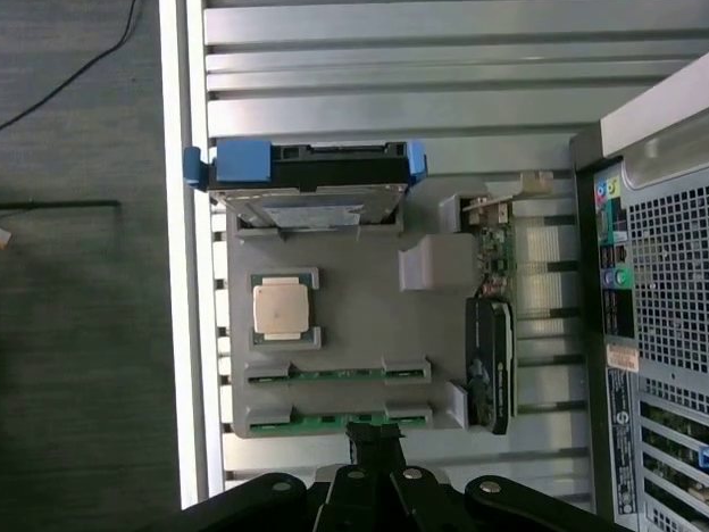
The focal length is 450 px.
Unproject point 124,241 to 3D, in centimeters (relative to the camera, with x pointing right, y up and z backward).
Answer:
(-62.6, 6.6, -120.9)

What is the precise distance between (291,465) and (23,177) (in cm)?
127.6

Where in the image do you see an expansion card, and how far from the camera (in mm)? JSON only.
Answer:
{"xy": [490, 360], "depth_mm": 303}

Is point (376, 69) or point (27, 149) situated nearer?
point (376, 69)

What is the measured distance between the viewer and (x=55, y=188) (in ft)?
3.990

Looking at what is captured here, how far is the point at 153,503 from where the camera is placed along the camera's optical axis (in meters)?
1.168

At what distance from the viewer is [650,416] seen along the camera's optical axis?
339 millimetres

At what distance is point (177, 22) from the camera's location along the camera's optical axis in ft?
1.248

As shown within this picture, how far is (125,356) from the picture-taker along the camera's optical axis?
3.900 feet

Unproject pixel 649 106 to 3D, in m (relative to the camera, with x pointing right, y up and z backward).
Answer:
(0.185, 0.100, -0.280)

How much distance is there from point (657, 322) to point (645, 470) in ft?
0.430

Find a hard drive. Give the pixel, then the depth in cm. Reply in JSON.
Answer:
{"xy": [308, 183], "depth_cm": 22.2}

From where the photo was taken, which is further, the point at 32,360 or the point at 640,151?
the point at 32,360

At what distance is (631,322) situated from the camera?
13.00 inches

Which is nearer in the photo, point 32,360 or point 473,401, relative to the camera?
point 473,401

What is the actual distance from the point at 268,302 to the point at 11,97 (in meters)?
1.344

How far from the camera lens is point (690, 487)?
30.2cm

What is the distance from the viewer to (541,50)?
39.1 cm

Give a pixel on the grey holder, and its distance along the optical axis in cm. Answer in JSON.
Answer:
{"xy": [366, 325], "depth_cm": 36.6}

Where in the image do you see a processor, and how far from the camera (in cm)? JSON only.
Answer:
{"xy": [284, 306], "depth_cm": 35.2}

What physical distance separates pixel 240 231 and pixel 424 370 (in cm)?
17.5
